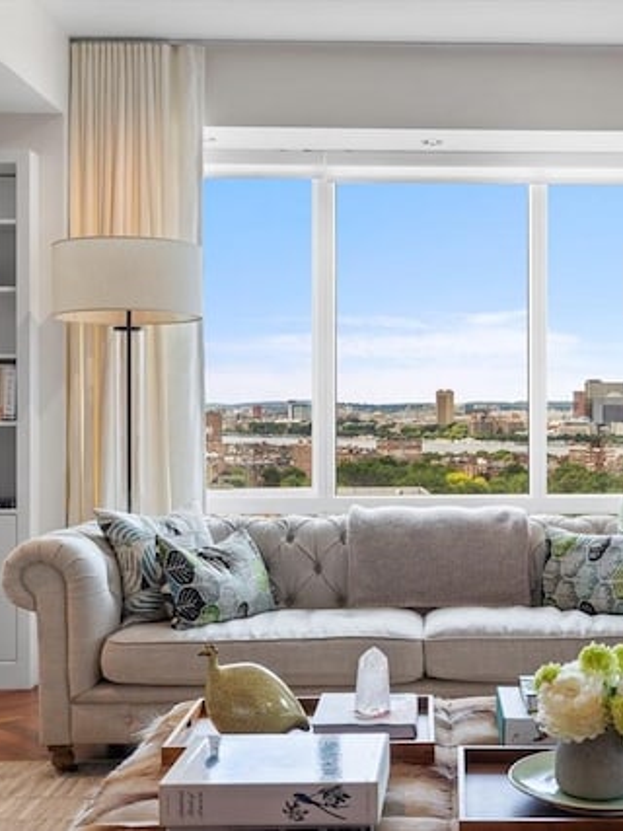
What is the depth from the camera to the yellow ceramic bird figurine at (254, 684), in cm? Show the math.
Edges: (205, 710), (305, 711)
True size across the line of sight ≈ 20.9 cm
Size in the image = √((305 − 205)² + (711 − 710)²) = 100 px
Focal length ≈ 1200 px
Depth = focal length × true size ÷ size in the image = 1200 × 20.9 ÷ 100 = 250.8 cm
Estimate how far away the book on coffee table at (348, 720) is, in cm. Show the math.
Edges: (311, 715), (418, 717)
True size across the line of sight ≈ 23.8 cm
Size in the image = √((418 − 311)² + (717 − 715)²) = 107 px
Depth = focal length × true size ÷ size in the image = 1200 × 23.8 ÷ 107 = 266.9 cm
